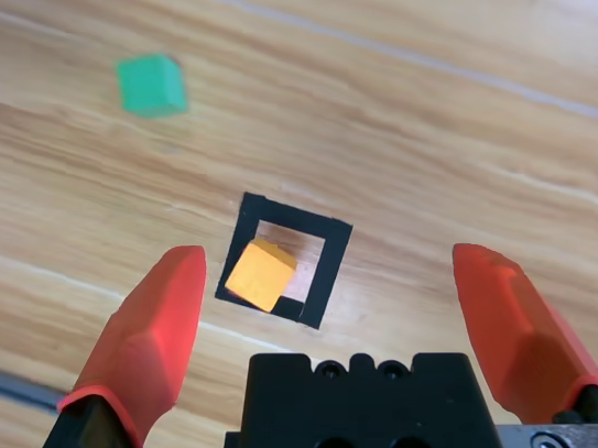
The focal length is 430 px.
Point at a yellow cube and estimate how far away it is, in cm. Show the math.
Position in the image: (264, 270)
Edge pixels: (239, 260), (286, 287)
Size in the image = √((286 − 239)² + (287 − 260)²) = 54 px
Physical size ≈ 4.0 cm
Distance = focal length × physical size / size in the image = 430 × 4.0 / 54 = 31.9 cm
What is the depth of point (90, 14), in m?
0.381
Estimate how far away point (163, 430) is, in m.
0.422
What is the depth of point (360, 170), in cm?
38.4
